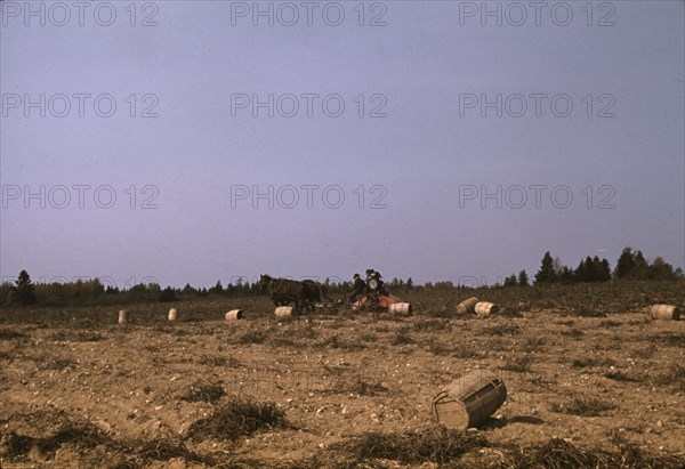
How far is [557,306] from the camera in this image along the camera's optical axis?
92.9 feet

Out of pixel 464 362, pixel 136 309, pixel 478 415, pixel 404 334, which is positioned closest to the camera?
pixel 478 415

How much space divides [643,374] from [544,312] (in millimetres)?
14182

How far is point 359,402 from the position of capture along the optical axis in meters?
9.80

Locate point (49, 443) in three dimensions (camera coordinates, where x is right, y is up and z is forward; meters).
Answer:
(-3.57, -2.55, 8.39)

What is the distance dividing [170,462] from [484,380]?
12.3ft

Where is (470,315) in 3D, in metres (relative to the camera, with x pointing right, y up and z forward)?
(4.75, -2.99, 25.42)

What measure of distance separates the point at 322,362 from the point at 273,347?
291 centimetres

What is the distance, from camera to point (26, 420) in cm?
969

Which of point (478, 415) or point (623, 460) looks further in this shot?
point (478, 415)

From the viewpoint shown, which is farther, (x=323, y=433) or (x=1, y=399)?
(x=1, y=399)

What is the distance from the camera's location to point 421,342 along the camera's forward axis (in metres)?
16.5

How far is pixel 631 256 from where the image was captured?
6003cm

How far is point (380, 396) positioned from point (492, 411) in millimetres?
2240

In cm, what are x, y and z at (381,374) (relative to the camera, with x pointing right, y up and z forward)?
(69, -246, 1206)

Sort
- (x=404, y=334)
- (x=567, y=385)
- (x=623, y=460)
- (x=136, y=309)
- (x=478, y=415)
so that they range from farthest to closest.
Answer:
1. (x=136, y=309)
2. (x=404, y=334)
3. (x=567, y=385)
4. (x=478, y=415)
5. (x=623, y=460)

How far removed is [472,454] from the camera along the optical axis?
720 cm

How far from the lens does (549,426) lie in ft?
26.9

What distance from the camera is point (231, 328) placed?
22438 mm

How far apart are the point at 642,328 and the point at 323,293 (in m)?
13.2

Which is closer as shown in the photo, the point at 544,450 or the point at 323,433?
the point at 544,450

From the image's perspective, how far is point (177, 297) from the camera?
218 ft

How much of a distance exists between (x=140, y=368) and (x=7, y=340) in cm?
959
